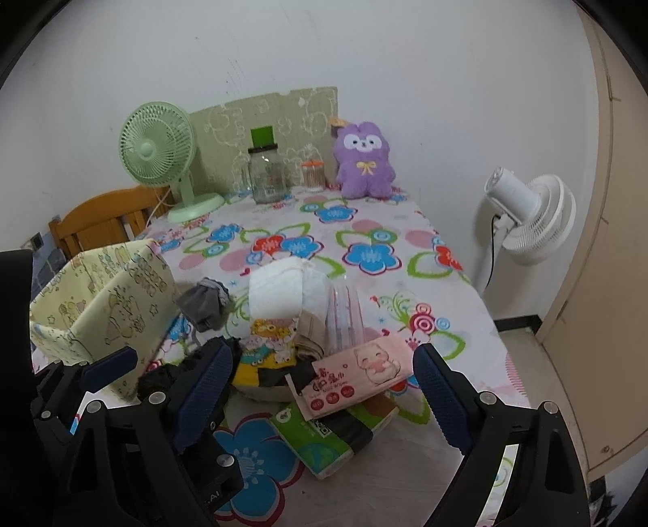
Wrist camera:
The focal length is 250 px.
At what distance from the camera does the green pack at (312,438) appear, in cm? approx. 13.1 cm
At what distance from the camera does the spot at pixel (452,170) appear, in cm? approx. 61.5 cm
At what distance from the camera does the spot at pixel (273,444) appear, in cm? approx. 14.8 cm
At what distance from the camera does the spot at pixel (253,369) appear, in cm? approx. 17.9 cm
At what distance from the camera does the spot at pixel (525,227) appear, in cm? approx. 48.3 cm
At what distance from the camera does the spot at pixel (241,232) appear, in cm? approx. 44.5 cm
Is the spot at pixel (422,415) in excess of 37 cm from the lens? no
